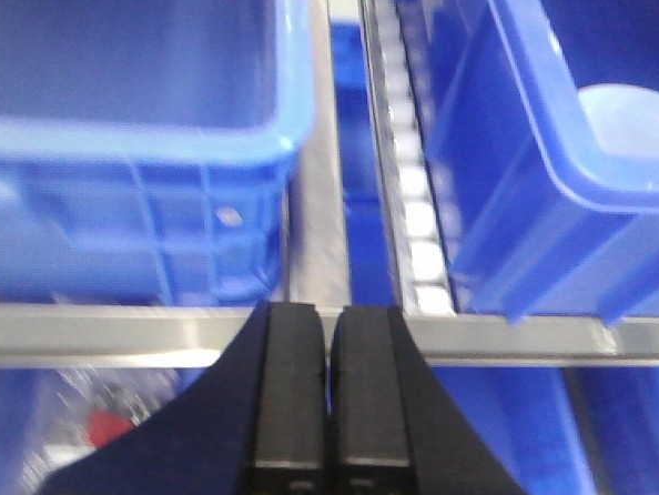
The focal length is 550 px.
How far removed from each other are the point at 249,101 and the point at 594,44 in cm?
33.2

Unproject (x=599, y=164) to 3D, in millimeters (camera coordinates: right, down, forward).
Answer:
(102, -31, 212)

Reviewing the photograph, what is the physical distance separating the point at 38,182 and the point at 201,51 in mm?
273

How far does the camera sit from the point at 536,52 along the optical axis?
24.0cm

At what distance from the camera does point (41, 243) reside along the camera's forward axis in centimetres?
25.2

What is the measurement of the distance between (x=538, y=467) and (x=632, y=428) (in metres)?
0.143

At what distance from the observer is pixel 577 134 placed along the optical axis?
0.218m

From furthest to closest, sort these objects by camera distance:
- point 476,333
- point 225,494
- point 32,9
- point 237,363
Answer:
1. point 32,9
2. point 476,333
3. point 237,363
4. point 225,494

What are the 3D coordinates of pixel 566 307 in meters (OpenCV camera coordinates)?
(0.146, 0.037, 0.350)

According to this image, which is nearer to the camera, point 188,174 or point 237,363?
point 237,363

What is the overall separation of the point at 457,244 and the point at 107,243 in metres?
0.226

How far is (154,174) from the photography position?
0.209 meters

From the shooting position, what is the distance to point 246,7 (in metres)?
0.479

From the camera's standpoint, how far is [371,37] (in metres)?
0.523

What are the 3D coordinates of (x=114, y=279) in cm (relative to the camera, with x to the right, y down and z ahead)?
(-11.6, 1.7, 29.6)

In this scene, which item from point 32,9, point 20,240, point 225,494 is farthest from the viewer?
point 32,9

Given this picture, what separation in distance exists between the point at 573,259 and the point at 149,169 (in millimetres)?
201

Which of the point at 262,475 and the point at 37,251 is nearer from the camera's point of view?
the point at 262,475

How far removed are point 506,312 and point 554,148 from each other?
5.96 inches

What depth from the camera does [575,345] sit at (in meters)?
0.376

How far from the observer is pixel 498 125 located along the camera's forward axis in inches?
11.84

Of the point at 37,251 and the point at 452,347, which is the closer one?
the point at 37,251

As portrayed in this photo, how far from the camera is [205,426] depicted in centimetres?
7.8
